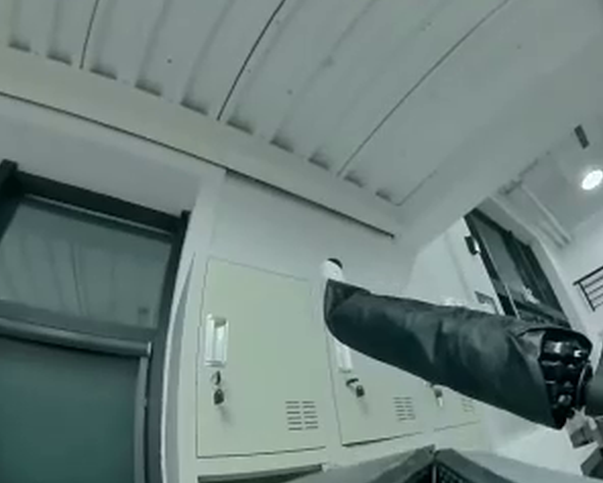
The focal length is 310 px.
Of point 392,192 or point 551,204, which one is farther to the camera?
point 551,204

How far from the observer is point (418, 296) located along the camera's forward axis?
1782 millimetres

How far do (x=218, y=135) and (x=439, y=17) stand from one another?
115.2cm

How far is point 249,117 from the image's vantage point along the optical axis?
163.1 centimetres

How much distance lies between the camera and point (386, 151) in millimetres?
1758

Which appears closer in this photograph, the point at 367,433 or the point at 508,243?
the point at 367,433

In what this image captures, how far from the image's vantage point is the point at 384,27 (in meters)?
1.269

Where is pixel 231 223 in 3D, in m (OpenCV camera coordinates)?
(-0.312, -0.083, 1.465)

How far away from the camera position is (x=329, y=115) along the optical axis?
161.1cm

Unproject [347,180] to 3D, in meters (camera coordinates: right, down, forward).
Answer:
(0.264, -0.376, 1.907)

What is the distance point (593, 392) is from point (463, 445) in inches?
32.38

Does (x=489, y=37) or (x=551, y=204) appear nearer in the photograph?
(x=489, y=37)

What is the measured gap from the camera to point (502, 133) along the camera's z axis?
4.738ft

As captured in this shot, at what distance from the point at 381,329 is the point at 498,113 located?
71.36 inches

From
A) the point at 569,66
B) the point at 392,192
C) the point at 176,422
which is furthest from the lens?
the point at 392,192

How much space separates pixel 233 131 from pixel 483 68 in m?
1.297

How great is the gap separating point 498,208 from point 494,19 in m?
3.988

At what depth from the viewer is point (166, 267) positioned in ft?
5.303

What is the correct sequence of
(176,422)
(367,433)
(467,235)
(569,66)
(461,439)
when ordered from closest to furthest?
(176,422) → (367,433) → (461,439) → (569,66) → (467,235)

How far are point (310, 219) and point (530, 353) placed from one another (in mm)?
1636

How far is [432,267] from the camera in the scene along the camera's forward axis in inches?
81.01

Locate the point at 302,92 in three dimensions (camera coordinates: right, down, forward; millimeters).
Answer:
(-26, -723, 1531)

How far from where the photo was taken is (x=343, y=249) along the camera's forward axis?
1712 millimetres
